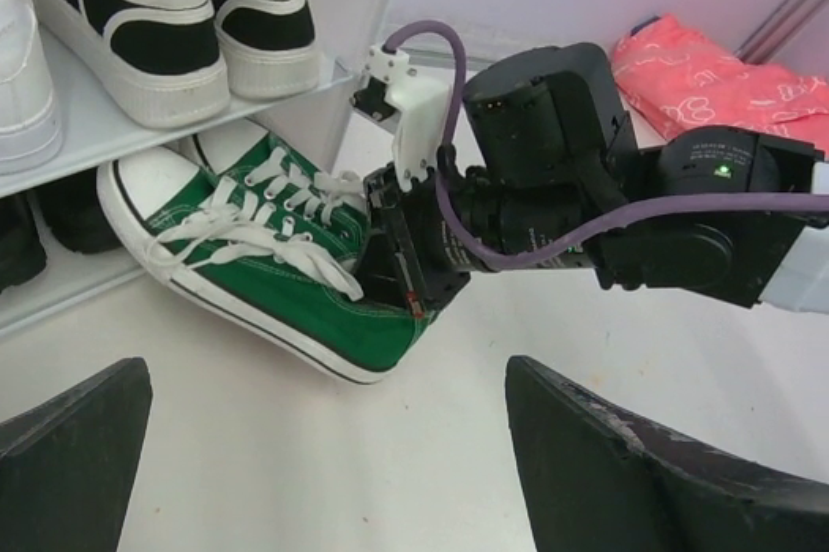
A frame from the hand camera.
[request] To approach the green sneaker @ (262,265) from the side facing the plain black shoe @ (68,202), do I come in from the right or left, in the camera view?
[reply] left
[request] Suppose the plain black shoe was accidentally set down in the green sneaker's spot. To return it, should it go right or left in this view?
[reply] left
